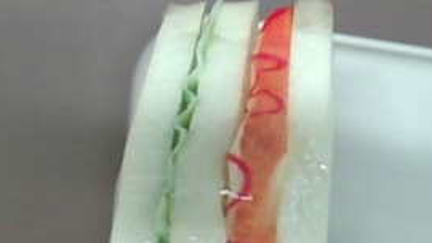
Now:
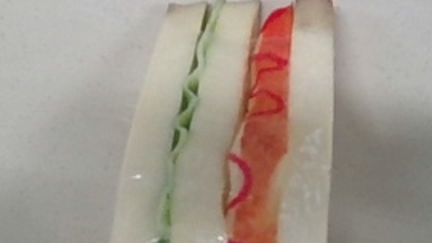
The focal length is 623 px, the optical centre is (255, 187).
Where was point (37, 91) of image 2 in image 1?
[381, 233]
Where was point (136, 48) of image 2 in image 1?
out of view
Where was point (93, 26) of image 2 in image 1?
[424, 193]
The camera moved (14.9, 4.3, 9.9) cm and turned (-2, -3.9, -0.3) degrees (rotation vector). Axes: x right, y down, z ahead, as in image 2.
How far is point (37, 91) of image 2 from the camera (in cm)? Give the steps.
In image 1: (381, 233)
Lens distortion: small
With the camera's turn undone = (381, 233) rotated by (2, 3.9, 0.3) degrees = (425, 213)
Parallax in x = 425 - 37 = 388 px
Pixels from centre = 425 - 255 = 170 px
Depth = (focal length * move right - pixels from centre * move ahead) / parallax = (623 * 14.9 - 170 * 9.9) / 388 = (9282.7 - 1683) / 388 = 7599.7 / 388 = 19.6 cm
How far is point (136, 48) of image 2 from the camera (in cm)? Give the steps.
In image 1: out of view, so can't triangulate
Depth by eye: about 19.0 cm
